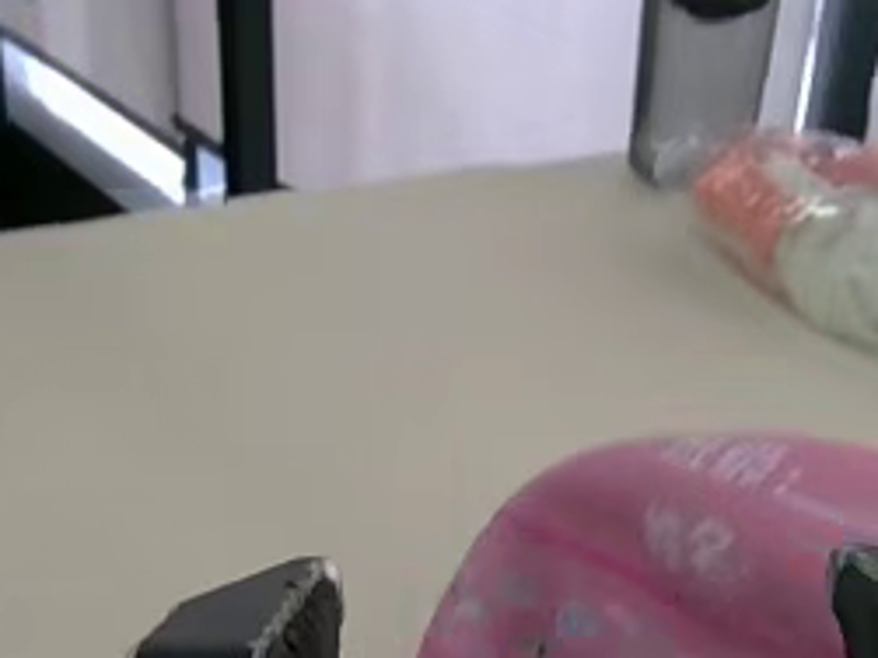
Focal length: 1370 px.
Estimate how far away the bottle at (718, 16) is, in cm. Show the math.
Real span ≈ 8.3 cm
Opposite edges: (646, 10), (775, 22)
Span in pixels = √((775 - 646)² + (22 - 10)²) = 130 px
Distance from the camera = focal length × real span / span in pixels = 1370 × 8.3 / 130 = 87.5 cm
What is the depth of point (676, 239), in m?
0.850
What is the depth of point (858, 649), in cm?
9.4
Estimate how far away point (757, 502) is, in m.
0.303
